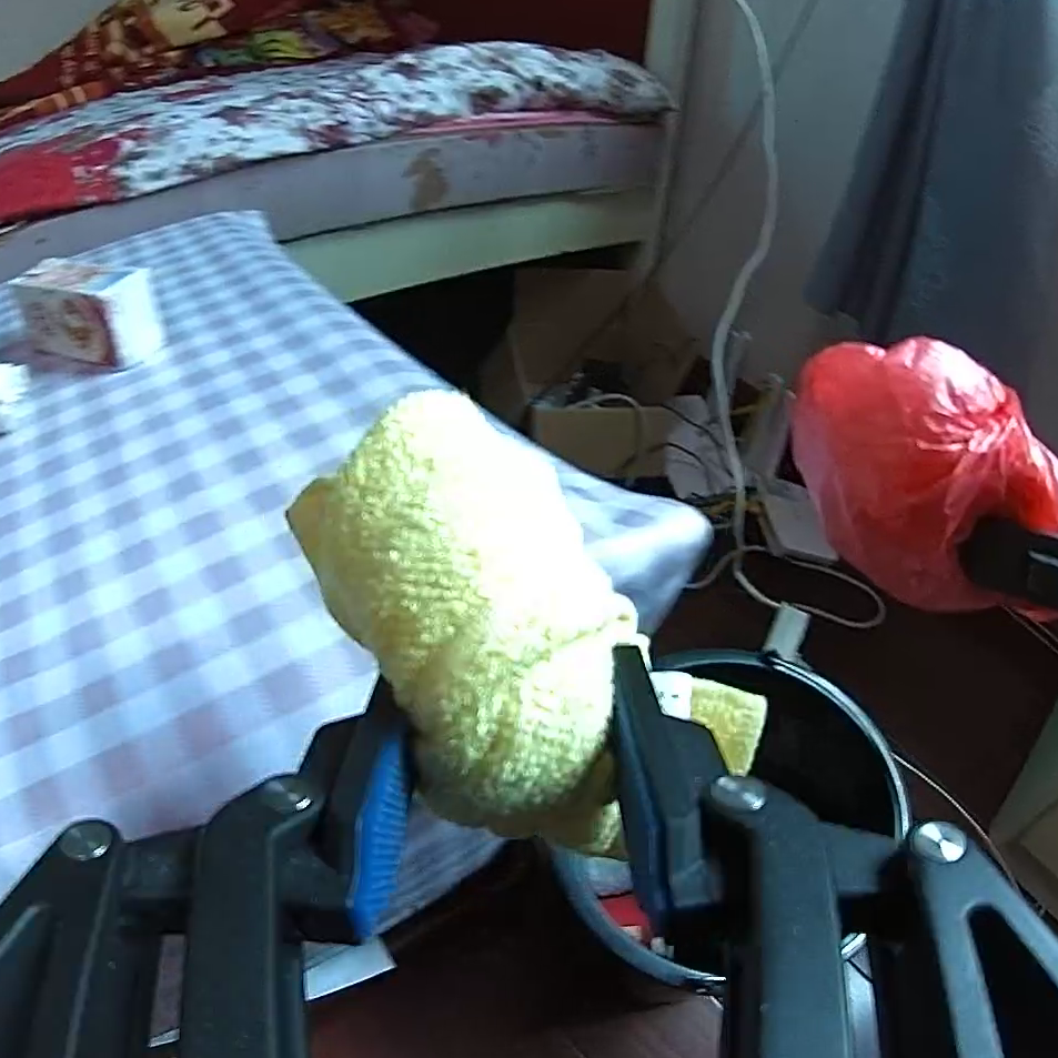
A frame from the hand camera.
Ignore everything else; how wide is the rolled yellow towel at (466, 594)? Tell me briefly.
Something like 39 mm.
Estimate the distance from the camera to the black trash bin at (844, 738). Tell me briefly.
Maybe 416 mm.
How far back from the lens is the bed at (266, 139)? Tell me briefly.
608 mm, roughly.
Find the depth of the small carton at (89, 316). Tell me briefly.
Depth: 316 mm.
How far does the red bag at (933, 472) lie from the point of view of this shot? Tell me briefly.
135 mm.
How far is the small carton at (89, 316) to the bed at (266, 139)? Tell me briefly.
~400 mm
